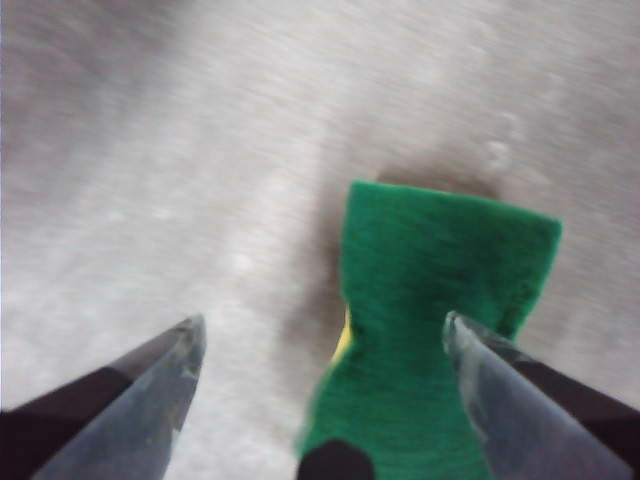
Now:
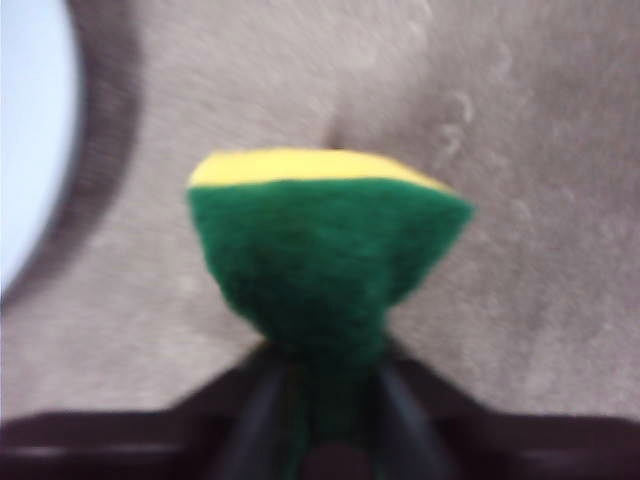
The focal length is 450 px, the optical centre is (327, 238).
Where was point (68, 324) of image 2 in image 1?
[127, 285]
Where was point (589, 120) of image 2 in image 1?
[625, 152]
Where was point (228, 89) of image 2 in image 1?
[297, 87]
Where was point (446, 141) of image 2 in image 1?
[493, 156]
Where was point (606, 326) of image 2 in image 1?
[619, 341]
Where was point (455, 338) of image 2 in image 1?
hidden
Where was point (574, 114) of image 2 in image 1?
[612, 145]
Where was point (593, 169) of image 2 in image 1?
[624, 197]
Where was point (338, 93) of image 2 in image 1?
[398, 102]
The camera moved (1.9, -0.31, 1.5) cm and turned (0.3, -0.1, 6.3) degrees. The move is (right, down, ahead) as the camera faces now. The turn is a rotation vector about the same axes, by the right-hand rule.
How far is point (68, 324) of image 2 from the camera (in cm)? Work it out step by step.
Same point in image 1: (127, 285)
Lens distortion: small
With the camera's turn undone = (127, 285) rotated by (-0.3, 0.1, -6.3) degrees = (134, 309)
Shift in x = 134 − 68 = 66 px
Pixels from centre = 134 − 327 = -193 px
Depth = (focal length × move right − pixels from centre × move ahead) / shift = (450 × 1.9 − (-193) × 1.5) / 66 = (855 − (-289.5)) / 66 = 1144.5 / 66 = 17.3 cm
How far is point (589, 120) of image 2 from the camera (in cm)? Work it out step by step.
Same point in image 1: (625, 152)
Lens distortion: small
With the camera's turn undone = (625, 152) rotated by (-0.3, 0.1, -6.3) degrees = (615, 122)
Shift in x = 615 − 589 = 26 px
Pixels from centre = 615 − 327 = 288 px
Depth = (focal length × move right − pixels from centre × move ahead) / shift = (450 × 1.9 − 288 × 1.5) / 26 = (855 − 432) / 26 = 423 / 26 = 16.3 cm
